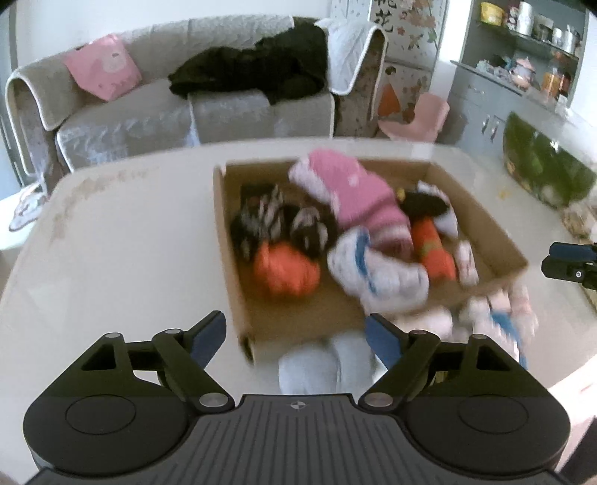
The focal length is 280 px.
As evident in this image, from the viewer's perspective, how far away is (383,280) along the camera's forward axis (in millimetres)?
215

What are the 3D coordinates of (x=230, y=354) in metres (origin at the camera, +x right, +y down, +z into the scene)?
(-0.054, 0.081, 0.207)

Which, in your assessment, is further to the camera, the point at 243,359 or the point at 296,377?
the point at 243,359

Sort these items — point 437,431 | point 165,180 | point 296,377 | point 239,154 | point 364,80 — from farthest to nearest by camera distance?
point 364,80
point 239,154
point 165,180
point 296,377
point 437,431

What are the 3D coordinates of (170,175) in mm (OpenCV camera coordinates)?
(-192, -117, 377)

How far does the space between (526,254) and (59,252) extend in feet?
2.190

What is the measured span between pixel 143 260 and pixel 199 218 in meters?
0.086

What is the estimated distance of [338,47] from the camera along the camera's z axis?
0.914m

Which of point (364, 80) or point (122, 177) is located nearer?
point (122, 177)

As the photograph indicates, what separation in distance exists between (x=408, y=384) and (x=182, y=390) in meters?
0.061

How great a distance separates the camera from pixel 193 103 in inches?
35.15

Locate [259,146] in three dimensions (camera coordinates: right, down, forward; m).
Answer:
(-0.067, -0.187, 0.459)

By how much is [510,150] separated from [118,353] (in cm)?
79.0

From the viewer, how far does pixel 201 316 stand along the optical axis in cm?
22.7

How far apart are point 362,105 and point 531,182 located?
83.9 cm

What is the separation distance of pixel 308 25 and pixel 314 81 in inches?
14.04

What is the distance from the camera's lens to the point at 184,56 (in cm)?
109.4

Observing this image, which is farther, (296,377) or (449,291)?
(449,291)

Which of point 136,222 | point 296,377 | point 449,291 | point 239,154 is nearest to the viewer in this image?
point 296,377

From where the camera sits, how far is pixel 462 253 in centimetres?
28.4

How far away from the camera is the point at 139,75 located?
3.418ft

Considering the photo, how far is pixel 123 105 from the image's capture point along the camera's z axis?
0.868 metres

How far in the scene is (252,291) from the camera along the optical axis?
244 mm
